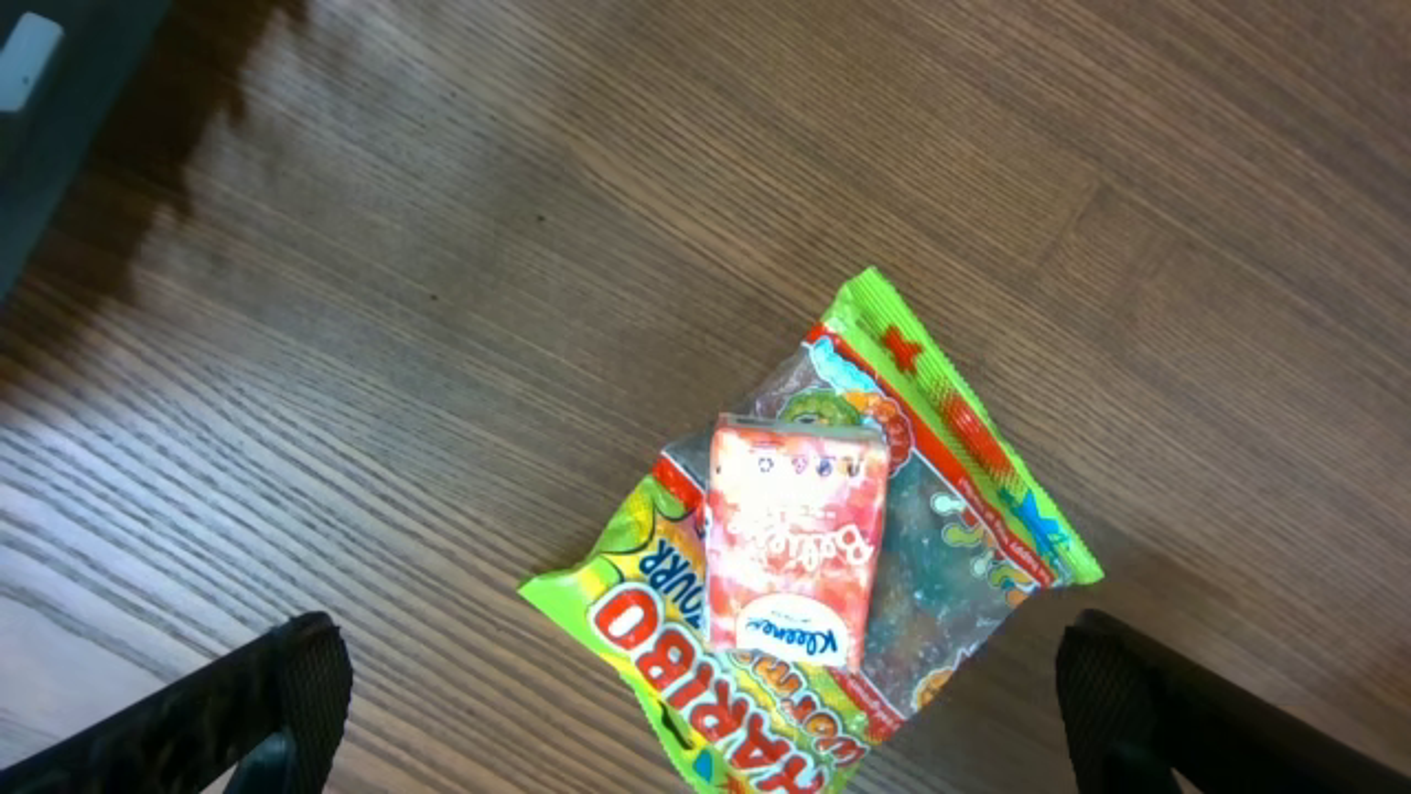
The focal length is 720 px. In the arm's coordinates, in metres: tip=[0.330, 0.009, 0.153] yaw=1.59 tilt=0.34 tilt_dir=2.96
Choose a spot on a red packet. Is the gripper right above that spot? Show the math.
Red packet: at (796, 497)
Going straight down, the gripper lands at: (672, 432)
Error right in the image ≈ 0.035 m
Error up in the image ≈ -0.010 m
Image right, in the arm's axes = (cos(yaw), sin(yaw)) = (cos(1.59), sin(1.59)) = (-0.019, 1.000)
Image up, in the arm's axes = (-sin(yaw), cos(yaw)) = (-1.000, -0.019)
Move = error right × image right + error up × image up = 0.035 × (-0.019, 1.000) + (-0.010) × (-1.000, -0.019) = (0.009, 0.035) m
New position = tip + move = (0.330, 0.009) + (0.009, 0.035) = (0.339, 0.044) m
Distance to move = √(0.009² + 0.035²) = 0.036 m
Lined up (within 0.02 m)? 0.036 ≥ 0.02, so no
